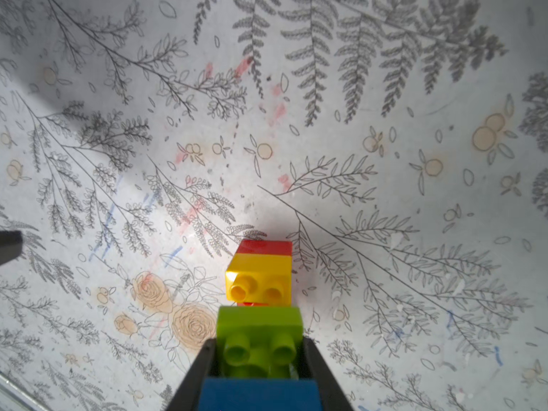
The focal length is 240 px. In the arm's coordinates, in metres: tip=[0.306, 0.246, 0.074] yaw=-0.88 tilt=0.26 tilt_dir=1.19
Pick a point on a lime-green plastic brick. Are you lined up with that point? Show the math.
Lime-green plastic brick: at (257, 327)
Where the gripper would land: (259, 351)
Offset right in the image ≈ 0.000 m
Offset up in the image ≈ 0.014 m
Image right, in the arm's axes = (cos(yaw), sin(yaw)) = (cos(-0.88), sin(-0.88)) = (0.637, -0.771)
Image up, in the arm's axes = (-sin(yaw), cos(yaw)) = (0.771, 0.637)
Move = offset right × image right + offset up × image up = 0.000 × (0.637, -0.771) + 0.014 × (0.771, 0.637) = (0.011, 0.009) m
New position = tip + move = (0.306, 0.246) + (0.011, 0.009) = (0.317, 0.255) m
Distance to move = √(0.011² + 0.009²) = 0.014 m
Lined up (within 0.02 m)? 0.014 < 0.02, so yes
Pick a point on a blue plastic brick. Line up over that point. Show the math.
Blue plastic brick: at (257, 402)
Where the gripper would land: (259, 351)
Offset right in the image ≈ 0.003 m
Offset up in the image ≈ 0.010 m (as if seen from straight overhead; perspective puts the point's pixel below the landing spot)
Image right, in the arm's axes = (cos(yaw), sin(yaw)) = (cos(-0.88), sin(-0.88)) = (0.637, -0.771)
Image up, in the arm's axes = (-sin(yaw), cos(yaw)) = (0.771, 0.637)
Move = offset right × image right + offset up × image up = 0.003 × (0.637, -0.771) + 0.010 × (0.771, 0.637) = (0.010, 0.004) m
New position = tip + move = (0.306, 0.246) + (0.010, 0.004) = (0.316, 0.250) m
Distance to move = √(0.010² + 0.004²) = 0.011 m
Lined up already (within 0.02 m)? 0.011 < 0.02, so yes
